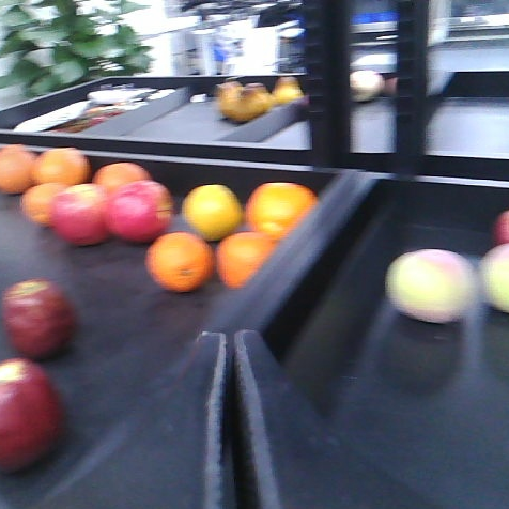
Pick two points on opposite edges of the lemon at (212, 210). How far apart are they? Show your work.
Physical size ≈ 8.0 cm
Opposite edges: (194, 229), (232, 191)
Size in the image = √((232 - 194)² + (229 - 191)²) = 54 px
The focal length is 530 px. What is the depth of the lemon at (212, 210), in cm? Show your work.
Distance from the camera = focal length · physical size / size in the image = 530 · 8.0 / 54 = 78.5 cm
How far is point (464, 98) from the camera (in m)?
1.44
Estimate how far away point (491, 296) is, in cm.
58.1
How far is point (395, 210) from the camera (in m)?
0.79
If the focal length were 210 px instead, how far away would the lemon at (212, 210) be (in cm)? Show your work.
Distance from the camera = focal length · physical size / size in the image = 210 · 8.0 / 54 = 31.1 cm
